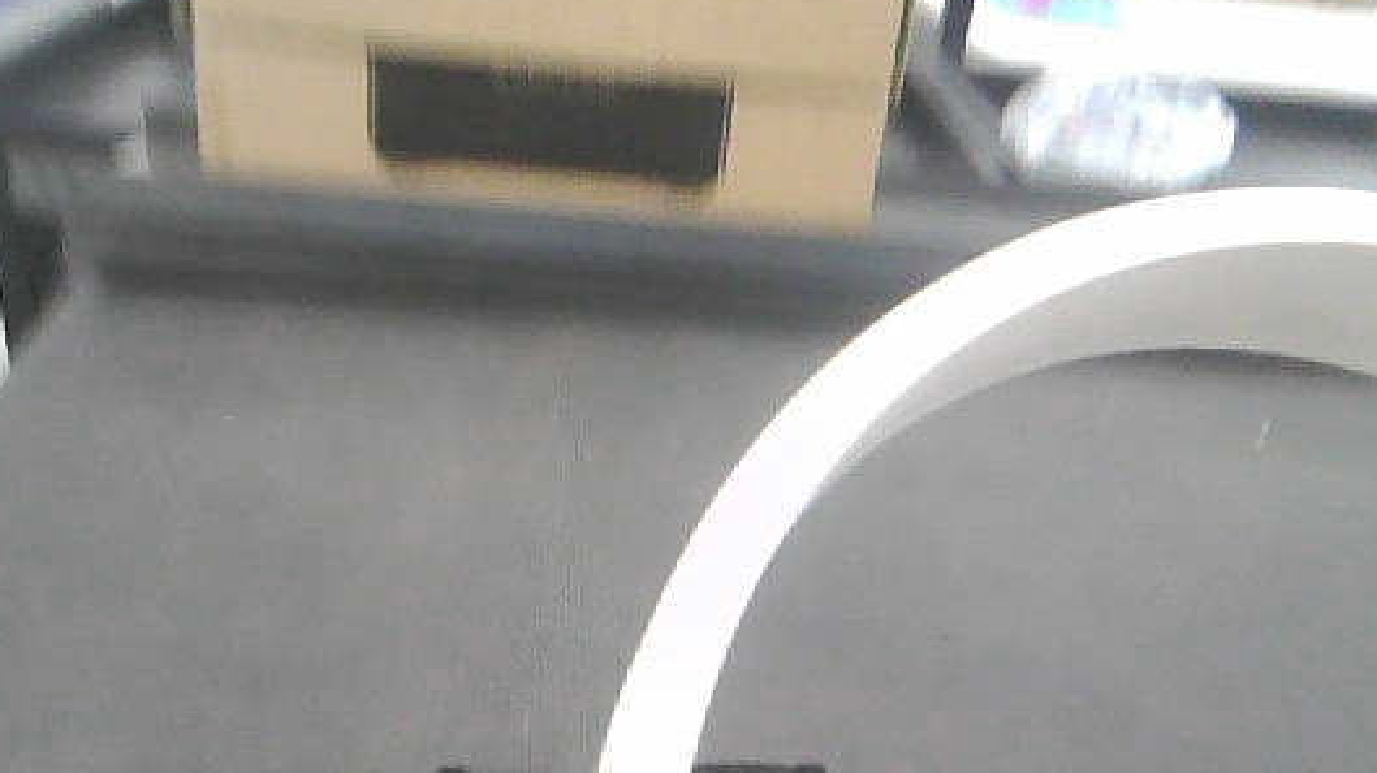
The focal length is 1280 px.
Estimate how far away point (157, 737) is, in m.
0.535
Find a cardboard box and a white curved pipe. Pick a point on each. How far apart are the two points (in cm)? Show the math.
Cardboard box: at (667, 68), depth ~ 85.9 cm
White curved pipe: at (1349, 282), depth ~ 13.6 cm
Difference across the image ~ 26.3 cm
Depth difference = 85.9 - 13.6 = 72.3 cm
Total distance = sqrt(difference across the image**2 + depth difference**2) = sqrt(26.3**2 + 72.3**2) = 76.9 cm
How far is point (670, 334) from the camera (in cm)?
90.4
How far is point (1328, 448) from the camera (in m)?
0.854
